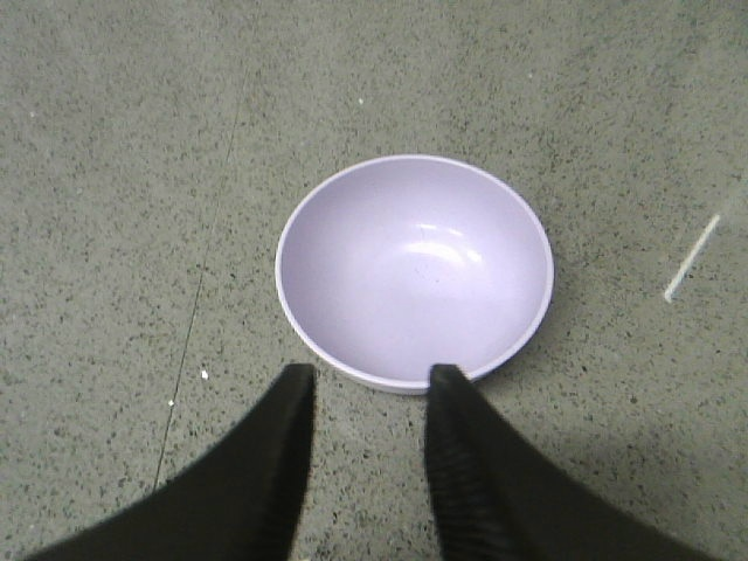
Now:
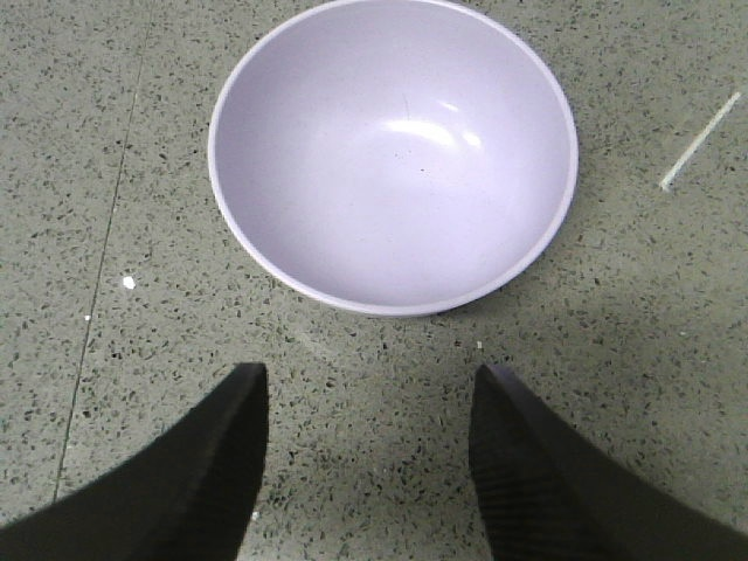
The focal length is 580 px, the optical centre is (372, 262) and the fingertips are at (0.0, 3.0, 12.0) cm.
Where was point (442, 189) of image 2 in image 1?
[452, 295]
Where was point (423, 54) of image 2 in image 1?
[434, 195]
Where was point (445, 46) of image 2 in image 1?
[450, 189]
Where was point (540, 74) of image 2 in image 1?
[520, 207]
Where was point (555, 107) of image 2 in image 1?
[534, 230]
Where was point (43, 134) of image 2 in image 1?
[140, 261]
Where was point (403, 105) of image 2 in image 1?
[420, 232]
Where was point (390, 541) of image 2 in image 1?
out of view
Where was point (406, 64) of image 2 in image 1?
[421, 203]
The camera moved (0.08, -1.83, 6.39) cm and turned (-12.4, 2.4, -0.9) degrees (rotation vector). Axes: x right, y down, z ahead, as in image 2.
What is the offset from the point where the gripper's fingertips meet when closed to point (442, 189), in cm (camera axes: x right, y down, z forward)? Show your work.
Same point in image 1: (452, 295)
Lens distortion: small
With the camera's turn undone = (452, 295) rotated by (12.4, -2.4, 0.9) degrees = (428, 170)
Parallax in y = 170 − 189 = -19 px
Pixels from centre = 170 − 262 = -92 px
Depth = (focal length × move down − pixels from centre × move ahead) / parallax = (580 × (-1.83) − (-92) × 6.39) / (-19) = (-1061.4 − (-587.88)) / (-19) = -473.52 / (-19) = 24.9 cm
Right of the camera = (x − centre x) × depth / focal length = (442 − 372) × 24.9 / 580 = 3.0 cm
Down from the camera = (y − centre y) × depth / focal length = (189 − 262) × 24.9 / 580 = -3.1 cm
Offset = (right, down, depth) − fingertips = (3.0, -3.1, 24.9) − (0.0, 3.0, 12.0) = (3.0, -6.1, 12.9) cm
Is that point where the fingertips would close? no
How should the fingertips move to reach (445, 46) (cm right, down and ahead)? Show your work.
Same point in image 1: (450, 189)
Lens distortion: small
With the camera's turn undone = (450, 189) rotated by (12.4, -2.4, 0.9) degrees = (431, 58)
Parallax in x = 431 − 445 = -14 px
Pixels from centre = 431 − 372 = 59 px
Depth = (focal length × move right − pixels from centre × move ahead) / parallax = (580 × 0.08 − 59 × 6.39) / (-14) = (46.4 − 377.01) / (-14) = -330.61 / (-14) = 23.6 cm
Right of the camera = (x − centre x) × depth / focal length = (445 − 372) × 23.6 / 580 = 3.0 cm
Down from the camera = (y − centre y) × depth / focal length = (46 − 262) × 23.6 / 580 = -8.8 cm
Offset = (right, down, depth) − fingertips = (3.0, -8.8, 23.6) − (0.0, 3.0, 12.0) = (3.0, -11.8, 11.6) cm
Is that point where the fingertips would close? no
